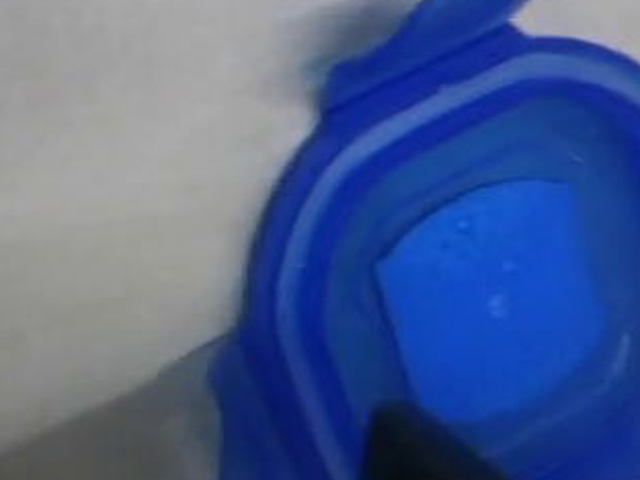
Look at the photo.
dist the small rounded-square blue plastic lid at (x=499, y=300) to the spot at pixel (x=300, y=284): 0.035 m
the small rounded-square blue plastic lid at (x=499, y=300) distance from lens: 0.165 m
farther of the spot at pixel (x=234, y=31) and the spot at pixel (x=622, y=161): The spot at pixel (x=622, y=161)
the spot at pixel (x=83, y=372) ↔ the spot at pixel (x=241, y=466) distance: 0.029 m
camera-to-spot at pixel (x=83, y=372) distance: 0.146 m
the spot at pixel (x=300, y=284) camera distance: 0.149 m
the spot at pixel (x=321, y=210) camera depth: 0.148 m
